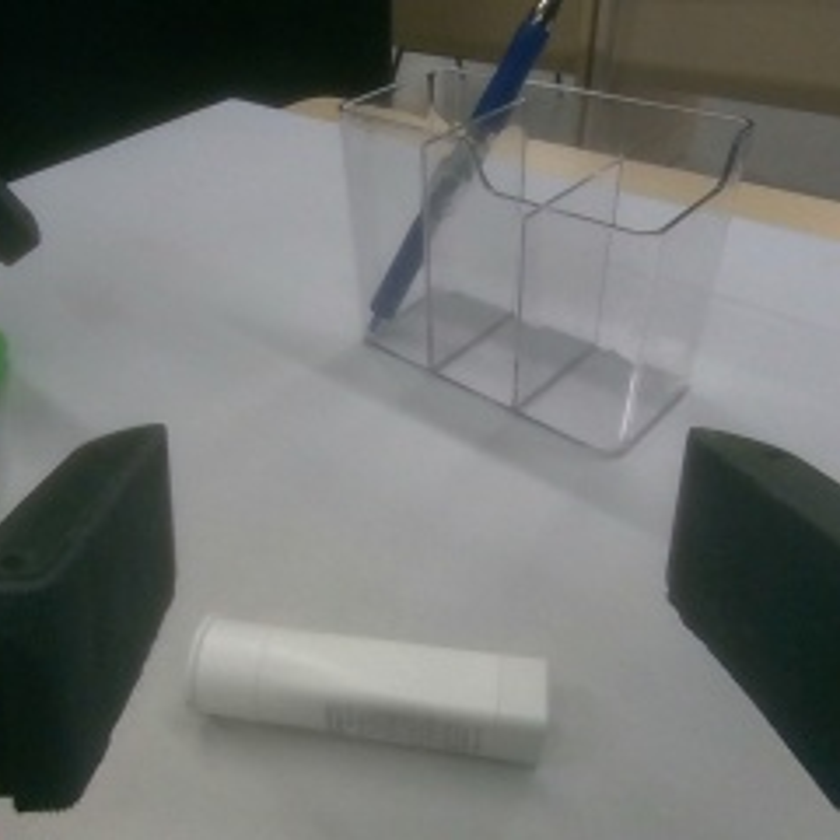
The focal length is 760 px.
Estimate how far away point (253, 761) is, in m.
0.193
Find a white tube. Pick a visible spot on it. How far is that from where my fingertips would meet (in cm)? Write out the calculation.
Where the fingertips would meet: at (411, 478), depth ≈ 11.2 cm
White tube: at (365, 687), depth ≈ 18.3 cm
Forward = object depth − fingertip depth = 18.3 − 11.2 = 7.1 cm
Right of the fingertips ≈ -0.5 cm
Down from the fingertips ≈ 5.6 cm
Straight-line distance = √(forward² + right² + down²) = √(7.1² + (-0.5)² + 5.6²) = 9.1 cm
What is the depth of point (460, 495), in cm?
26.0
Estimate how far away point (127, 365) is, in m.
0.337
